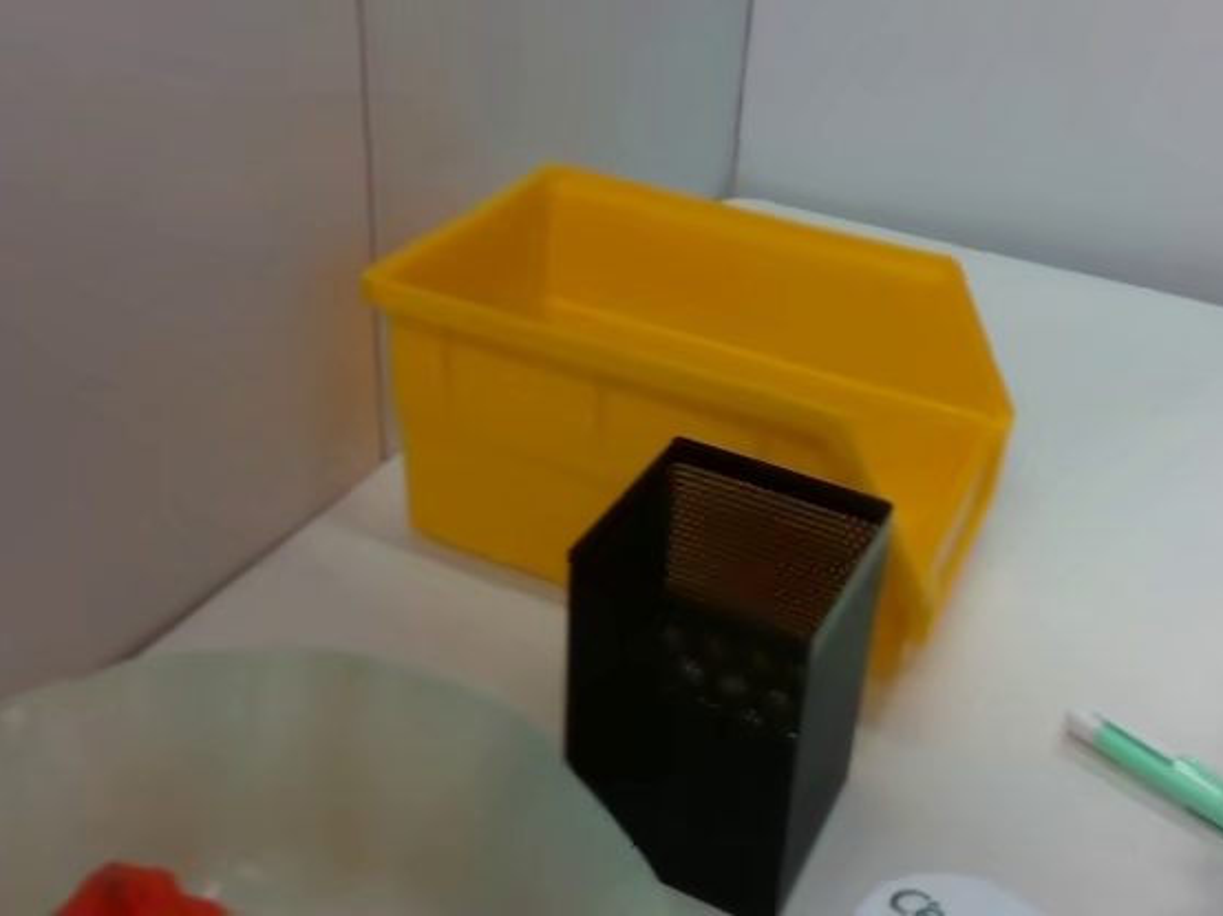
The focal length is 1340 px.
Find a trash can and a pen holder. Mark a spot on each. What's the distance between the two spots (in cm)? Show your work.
Trash can: pixel (678, 365), depth ≈ 43.6 cm
Pen holder: pixel (722, 720), depth ≈ 36.2 cm
Offset in the image plane ≈ 9.8 cm
Depth offset = 43.6 - 36.2 = 7.4 cm
Total distance = √(offset in the image plane² + depth offset²) = √(9.8² + 7.4²) = 12.3 cm
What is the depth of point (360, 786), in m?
0.39
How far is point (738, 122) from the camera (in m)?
0.88
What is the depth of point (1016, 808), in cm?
43.9
